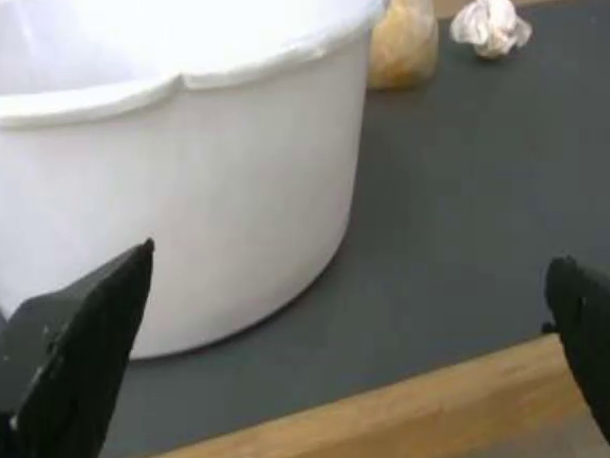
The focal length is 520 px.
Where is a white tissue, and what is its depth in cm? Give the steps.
Pixel: (490, 24)
Endpoints: (469, 4), (507, 52)
Size in pixels = sqrt((507 - 469)^2 + (52 - 4)^2) = 61 px
True size: about 4.9 cm
Distance from the camera = focal length * true size / size in pixels = 520 * 4.9 / 61 = 41.8 cm
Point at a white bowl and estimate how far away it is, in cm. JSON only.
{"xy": [169, 98], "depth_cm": 15.2}
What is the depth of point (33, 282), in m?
0.189
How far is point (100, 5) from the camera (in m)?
0.324
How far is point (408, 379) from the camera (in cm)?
19.6
